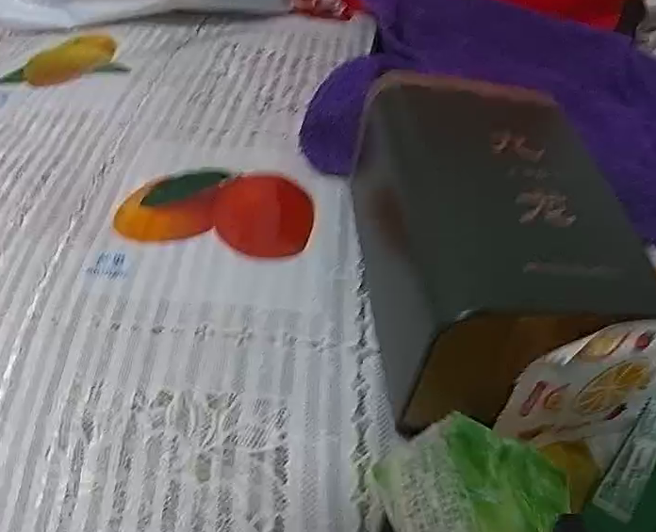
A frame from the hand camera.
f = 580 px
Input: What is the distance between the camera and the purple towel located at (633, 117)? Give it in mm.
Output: I'd estimate 358 mm.
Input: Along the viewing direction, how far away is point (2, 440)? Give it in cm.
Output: Roughly 15.8 cm from the viewpoint.
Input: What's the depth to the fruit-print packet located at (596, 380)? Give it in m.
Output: Somewhere near 0.148 m.
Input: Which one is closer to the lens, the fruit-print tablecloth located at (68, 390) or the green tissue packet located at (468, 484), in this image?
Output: The green tissue packet, I think.
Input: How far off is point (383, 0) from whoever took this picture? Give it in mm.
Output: It's about 338 mm away.
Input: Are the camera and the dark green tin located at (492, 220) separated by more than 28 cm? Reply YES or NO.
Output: NO
